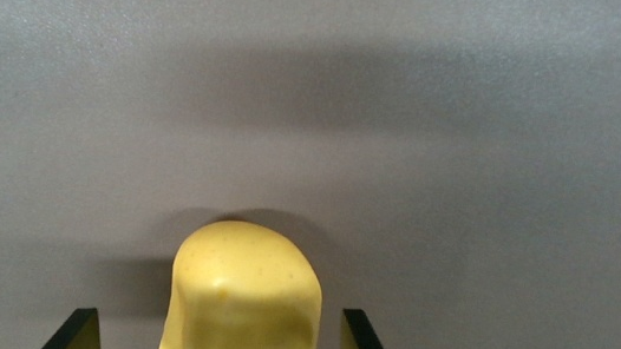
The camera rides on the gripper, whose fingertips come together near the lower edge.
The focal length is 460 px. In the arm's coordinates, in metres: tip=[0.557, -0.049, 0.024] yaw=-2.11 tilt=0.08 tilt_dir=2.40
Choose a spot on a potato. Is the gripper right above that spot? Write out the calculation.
Potato: pixel (241, 331)
Where the gripper would land: (220, 342)
Error right in the image ≈ 0.009 m
Error up in the image ≈ 0.017 m
Image right, in the arm's axes = (cos(yaw), sin(yaw)) = (cos(-2.11), sin(-2.11)) = (-0.513, -0.858)
Image up, in the arm's axes = (-sin(yaw), cos(yaw)) = (0.858, -0.513)
Move = error right · image right + error up · image up = 0.009 · (-0.513, -0.858) + 0.017 · (0.858, -0.513) = (0.010, -0.016) m
Target = tip + move = (0.557, -0.049) + (0.010, -0.016) = (0.567, -0.065) m
Distance to move = √(0.010² + (-0.016)²) = 0.019 m
Lined up (within 0.02 m)? 0.019 < 0.02, so yes
